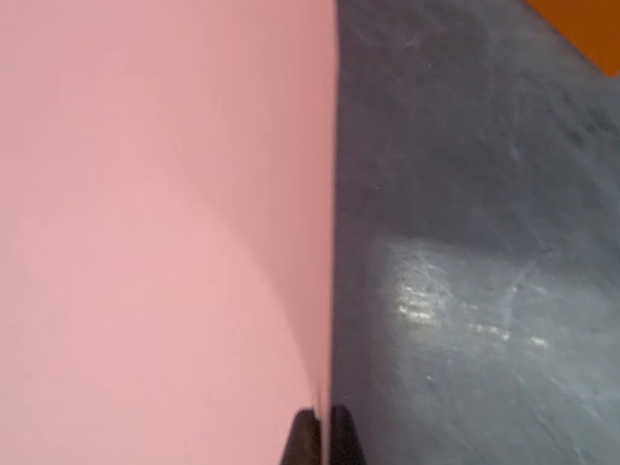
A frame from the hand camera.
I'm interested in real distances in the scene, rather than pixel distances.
The vector from the spot at <106, 92> to the spot at <36, 291> has a length of 7cm.
The spot at <198, 367> lies at a distance from the spot at <117, 218> of about 5cm.
The camera's distance to the spot at <154, 285> comes out to 15cm.
Looking through the camera, the spot at <41, 444> is about 19cm away.
The picture puts the spot at <396, 435> at a depth of 16cm.
In the real scene, the spot at <396, 435> and the spot at <41, 444> are separated by 12cm, point to point.
From where the picture was taken, the spot at <36, 291> is about 17cm away.
